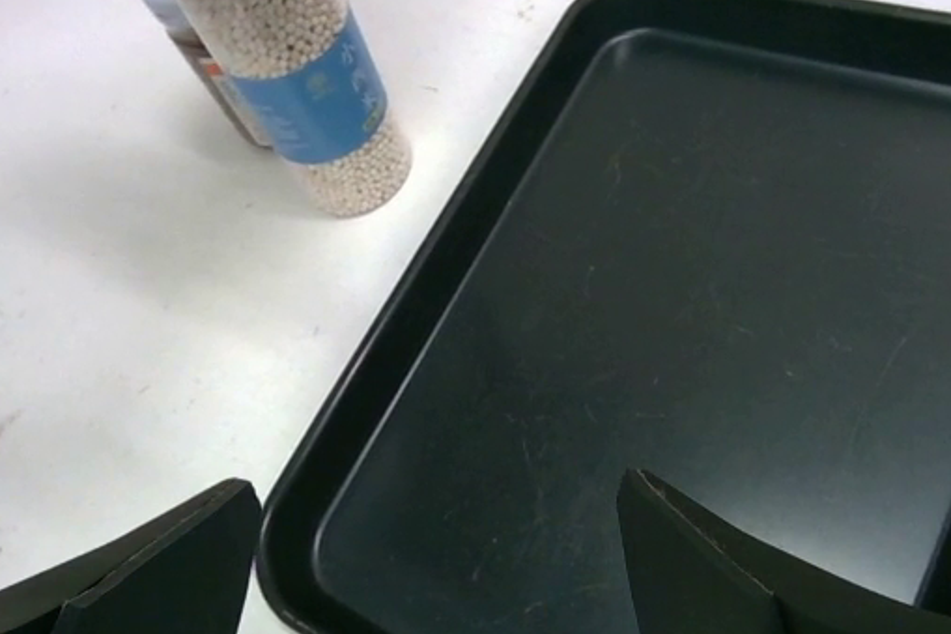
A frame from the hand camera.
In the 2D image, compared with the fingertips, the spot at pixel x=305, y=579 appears lower.
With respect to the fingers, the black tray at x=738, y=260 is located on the right.
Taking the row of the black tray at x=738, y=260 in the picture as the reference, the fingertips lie below it.
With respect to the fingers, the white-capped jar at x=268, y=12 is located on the left.
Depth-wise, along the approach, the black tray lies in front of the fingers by 16.0 cm.
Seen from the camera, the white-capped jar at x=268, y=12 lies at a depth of 26.3 cm.
